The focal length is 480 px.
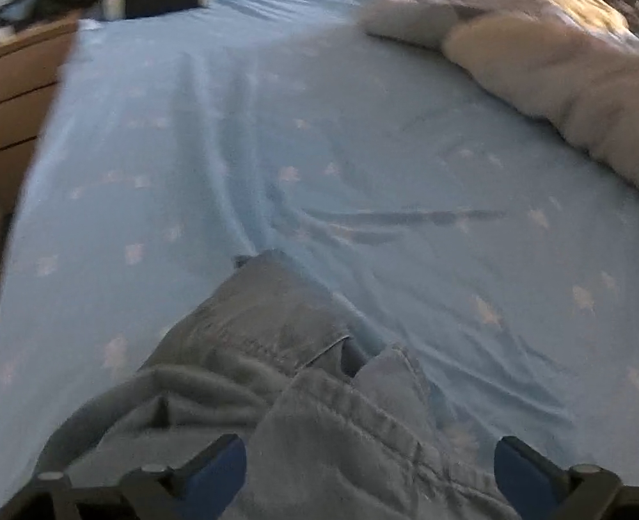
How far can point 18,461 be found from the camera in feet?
1.052

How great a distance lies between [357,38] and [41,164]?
617mm

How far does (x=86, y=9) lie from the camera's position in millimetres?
1103

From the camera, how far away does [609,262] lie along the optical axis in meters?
0.474

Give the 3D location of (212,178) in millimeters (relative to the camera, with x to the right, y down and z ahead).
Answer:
(-127, -98, 551)

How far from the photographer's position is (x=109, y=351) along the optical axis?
39.3cm

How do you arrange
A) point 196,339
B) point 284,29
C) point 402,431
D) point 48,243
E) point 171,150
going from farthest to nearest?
point 284,29 > point 171,150 > point 48,243 > point 196,339 > point 402,431

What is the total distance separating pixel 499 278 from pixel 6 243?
1.438 m

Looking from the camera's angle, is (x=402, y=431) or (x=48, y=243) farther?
(x=48, y=243)

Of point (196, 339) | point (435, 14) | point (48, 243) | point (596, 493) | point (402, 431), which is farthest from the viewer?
point (435, 14)

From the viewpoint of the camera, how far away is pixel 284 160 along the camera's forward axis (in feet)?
1.896

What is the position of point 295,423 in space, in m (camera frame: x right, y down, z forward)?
(-0.012, 0.079, 0.223)

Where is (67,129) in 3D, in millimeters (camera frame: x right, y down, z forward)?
(-402, -219, 667)

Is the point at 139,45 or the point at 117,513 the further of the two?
the point at 139,45

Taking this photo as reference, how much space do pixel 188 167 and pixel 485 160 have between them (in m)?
0.379

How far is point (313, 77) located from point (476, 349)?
1.763ft

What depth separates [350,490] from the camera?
0.210 meters

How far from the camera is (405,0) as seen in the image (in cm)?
85.3

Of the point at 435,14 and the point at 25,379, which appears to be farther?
the point at 435,14

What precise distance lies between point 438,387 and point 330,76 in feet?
1.839

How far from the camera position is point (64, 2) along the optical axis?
1.092 metres

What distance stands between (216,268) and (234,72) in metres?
0.454

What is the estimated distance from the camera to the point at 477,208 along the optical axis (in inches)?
20.68
